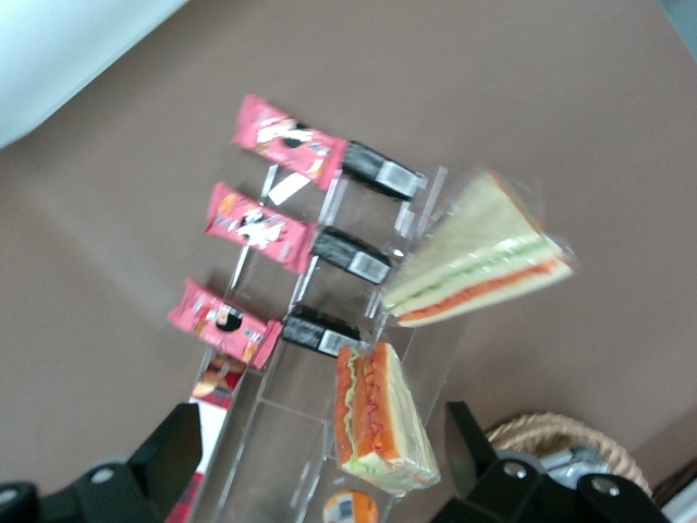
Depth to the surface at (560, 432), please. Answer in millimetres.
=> About 491 mm from the camera.
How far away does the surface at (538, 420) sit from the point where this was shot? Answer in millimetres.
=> Somewhere near 524 mm.
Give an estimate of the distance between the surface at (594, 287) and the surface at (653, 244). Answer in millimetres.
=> Around 93 mm.
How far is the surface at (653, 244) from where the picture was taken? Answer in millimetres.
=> The surface at (653, 244) sits about 531 mm away.
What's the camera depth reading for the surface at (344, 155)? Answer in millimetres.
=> About 371 mm from the camera.
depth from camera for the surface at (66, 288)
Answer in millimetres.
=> 523 mm or so.
